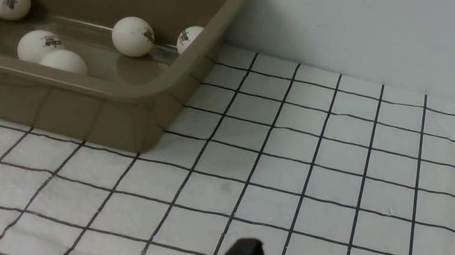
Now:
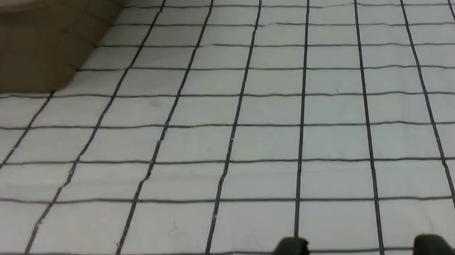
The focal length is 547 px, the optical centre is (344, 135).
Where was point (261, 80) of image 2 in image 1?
[323, 181]
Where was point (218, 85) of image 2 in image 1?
[284, 178]
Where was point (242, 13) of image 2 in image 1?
[319, 95]
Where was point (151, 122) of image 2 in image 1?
[220, 209]
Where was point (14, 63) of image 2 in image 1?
[114, 128]
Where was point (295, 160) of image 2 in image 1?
out of view
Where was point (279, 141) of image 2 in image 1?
out of view
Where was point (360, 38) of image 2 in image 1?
[421, 151]
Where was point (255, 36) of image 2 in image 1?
[326, 126]
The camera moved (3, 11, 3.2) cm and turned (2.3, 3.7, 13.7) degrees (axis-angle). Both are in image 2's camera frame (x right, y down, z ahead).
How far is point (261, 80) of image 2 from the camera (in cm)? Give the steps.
Match in image 1: (323, 181)
Lens distortion: small
Corrected for the turn = (323, 181) rotated by (-2.3, -3.7, -13.7) degrees = (302, 211)
Disparity in y = 211 - 80 = 131 px
Pixels from centre = 211 - 135 = 76 px
Depth = (focal length * move down - pixels from centre * move ahead) / disparity = (547 * 11 - 76 * 3.2) / 131 = (6017 - 243.2) / 131 = 5773.8 / 131 = 44.1 cm
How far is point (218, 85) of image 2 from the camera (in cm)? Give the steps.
Match in image 1: (284, 178)
Lens distortion: small
Corrected for the turn = (284, 178) rotated by (-2.3, -3.7, -13.7) degrees = (263, 218)
Disparity in y = 218 - 85 = 133 px
Pixels from centre = 218 - 135 = 83 px
Depth = (focal length * move down - pixels from centre * move ahead) / disparity = (547 * 11 - 83 * 3.2) / 133 = (6017 - 265.6) / 133 = 5751.4 / 133 = 43.2 cm
